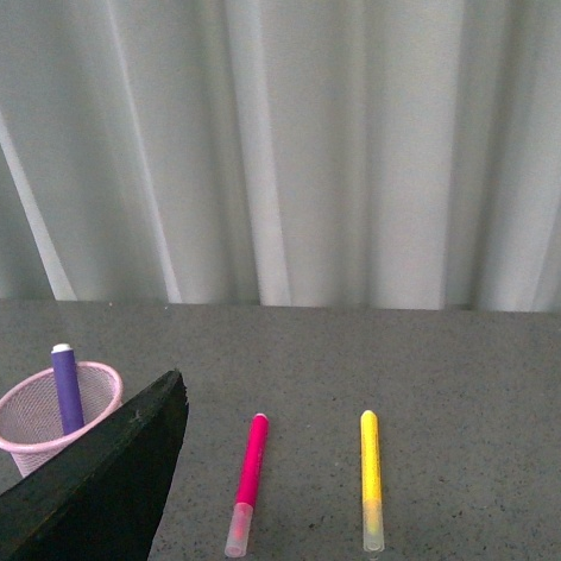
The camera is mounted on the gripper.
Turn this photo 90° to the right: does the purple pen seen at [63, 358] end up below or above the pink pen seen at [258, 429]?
above
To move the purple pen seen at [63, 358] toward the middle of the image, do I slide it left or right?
right
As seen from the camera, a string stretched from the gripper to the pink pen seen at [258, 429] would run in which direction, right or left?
left
